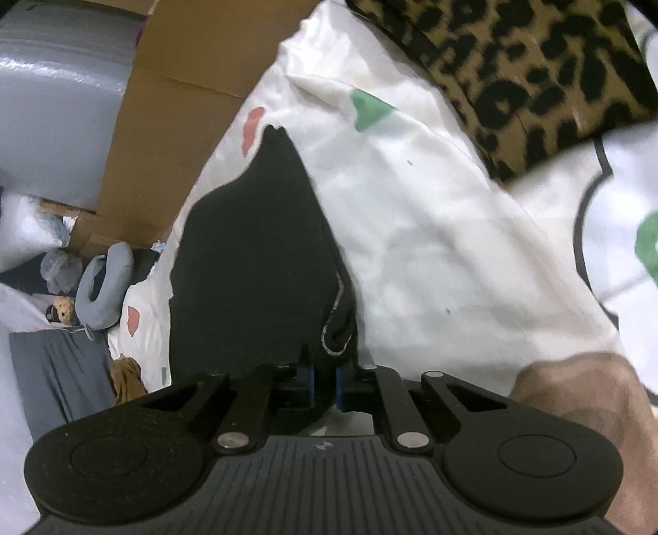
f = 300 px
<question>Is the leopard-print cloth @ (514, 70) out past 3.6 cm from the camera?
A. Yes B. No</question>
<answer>A</answer>
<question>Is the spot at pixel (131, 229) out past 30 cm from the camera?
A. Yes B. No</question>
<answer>A</answer>
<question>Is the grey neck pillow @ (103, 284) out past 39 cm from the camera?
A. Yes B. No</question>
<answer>A</answer>
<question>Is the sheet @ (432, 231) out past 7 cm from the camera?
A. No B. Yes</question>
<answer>B</answer>
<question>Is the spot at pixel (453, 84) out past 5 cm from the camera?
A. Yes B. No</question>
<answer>A</answer>
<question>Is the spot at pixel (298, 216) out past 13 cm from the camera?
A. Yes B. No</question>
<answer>A</answer>
